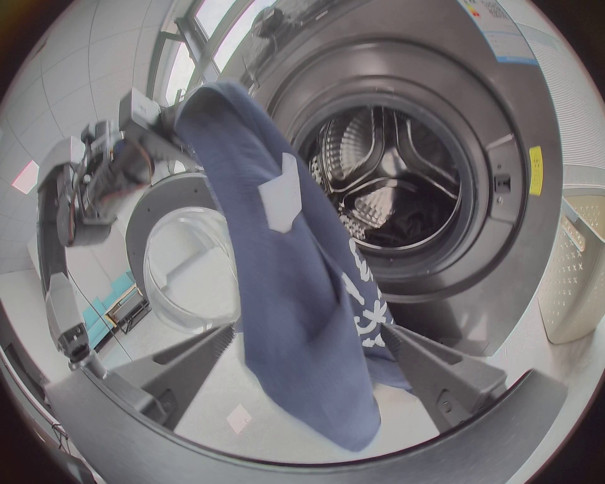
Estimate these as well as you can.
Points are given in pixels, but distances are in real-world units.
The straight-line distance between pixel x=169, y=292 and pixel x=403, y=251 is 57.7 cm.
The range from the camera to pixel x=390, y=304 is 33.5 cm.
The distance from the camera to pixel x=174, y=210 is 29.7 cm.
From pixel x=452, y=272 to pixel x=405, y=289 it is 10.2 cm.
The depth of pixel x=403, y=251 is 31.5 cm.
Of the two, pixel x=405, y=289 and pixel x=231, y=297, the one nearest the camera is pixel x=405, y=289.
